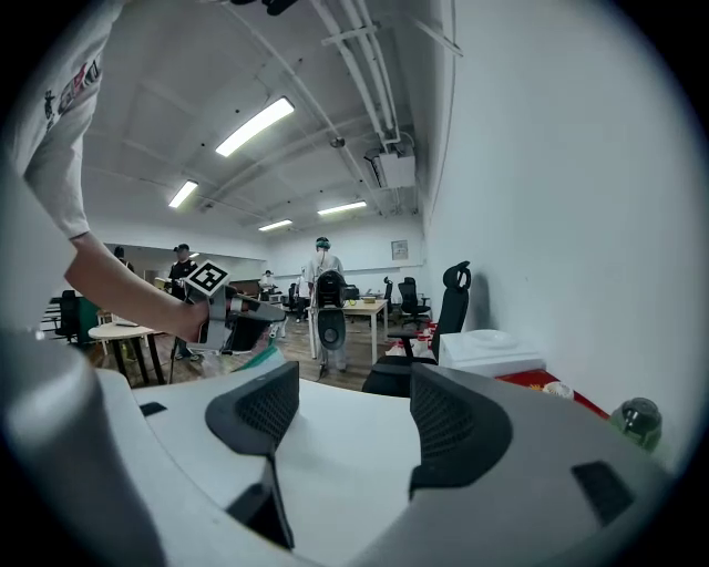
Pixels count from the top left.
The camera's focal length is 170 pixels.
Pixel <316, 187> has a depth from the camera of 399 centimeters.
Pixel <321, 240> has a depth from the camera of 204 centimeters.
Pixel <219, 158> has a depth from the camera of 251 centimeters.
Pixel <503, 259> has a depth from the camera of 59 centimeters.
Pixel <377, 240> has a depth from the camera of 521 centimeters.
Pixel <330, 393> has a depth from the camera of 44 centimeters.
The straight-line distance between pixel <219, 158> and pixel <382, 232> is 472 centimeters.
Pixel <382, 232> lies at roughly 512 centimeters from the camera.
